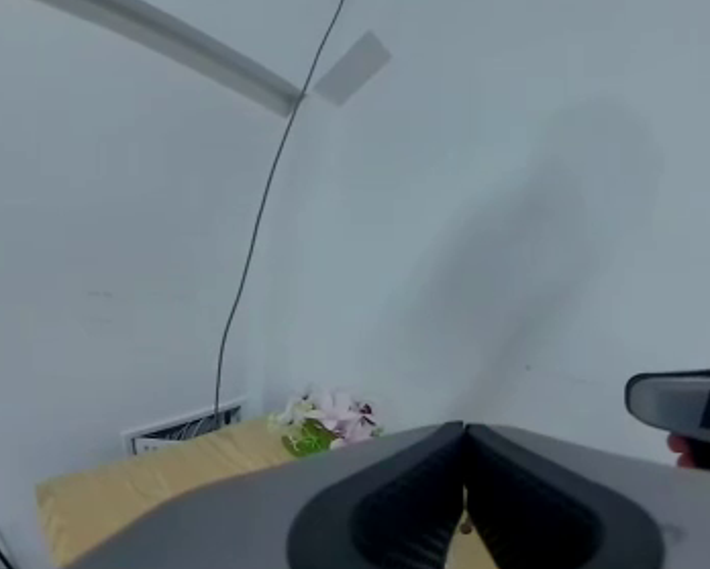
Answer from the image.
is the spot located at (331,419) closer than 200mm to the camera Answer: No
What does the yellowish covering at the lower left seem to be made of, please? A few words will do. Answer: Smooth fabric, perhaps satin
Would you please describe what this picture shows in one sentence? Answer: A gripper's dark fingers are seen at the bottom of the view in front of pale walls, with a hanging cable, a yellowish cloth and some pink and white flowers beyond.
Which has the lower depth value, the spot at (317,172) or the spot at (631,347)? Answer: spot at (631,347)
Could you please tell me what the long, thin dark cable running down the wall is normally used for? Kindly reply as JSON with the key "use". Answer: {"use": "carrying electrical power or signals"}
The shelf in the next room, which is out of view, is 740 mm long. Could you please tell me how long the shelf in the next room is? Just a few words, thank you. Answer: 740 mm
